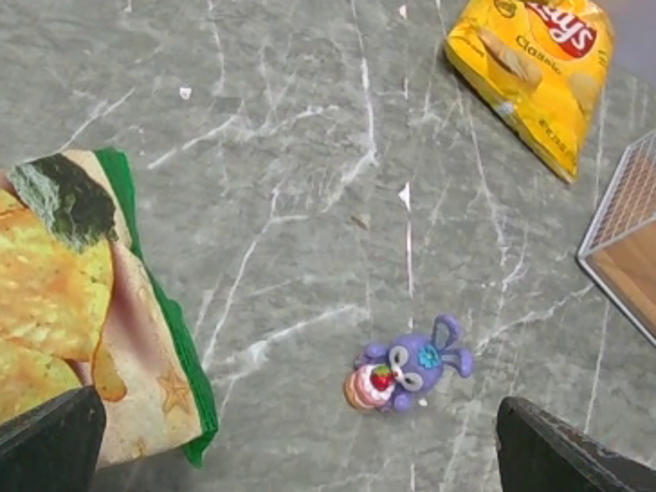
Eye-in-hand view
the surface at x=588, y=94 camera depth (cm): 68.6
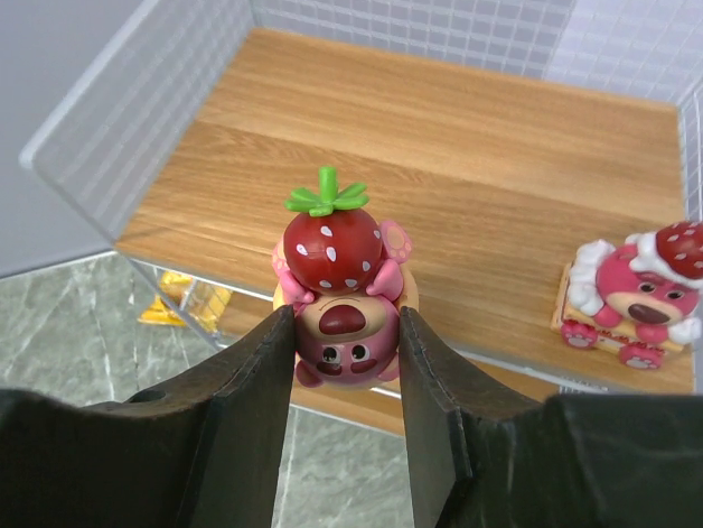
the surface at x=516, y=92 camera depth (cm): 27.6
